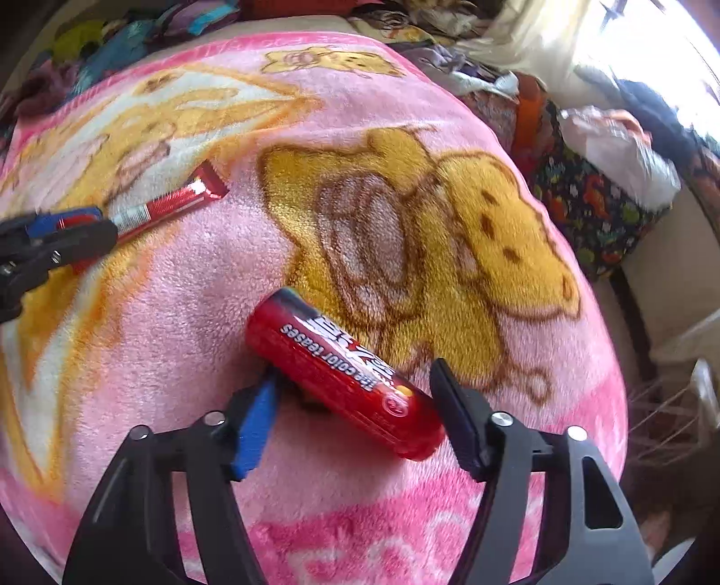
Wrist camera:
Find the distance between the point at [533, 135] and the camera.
around 1.008 m
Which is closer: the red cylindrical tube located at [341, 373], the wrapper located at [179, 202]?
the red cylindrical tube
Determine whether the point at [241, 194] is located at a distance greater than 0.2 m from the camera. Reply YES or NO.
NO
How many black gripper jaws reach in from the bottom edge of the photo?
Two black gripper jaws reach in from the bottom edge.
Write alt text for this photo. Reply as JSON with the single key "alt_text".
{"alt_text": "A gripper reaches toward a red cylinder with white lettering on a pink blanket printed with yellow cartoon animals, in a cluttered room."}
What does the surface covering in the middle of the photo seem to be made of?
It seems to be made of soft, fuzzy fabric.
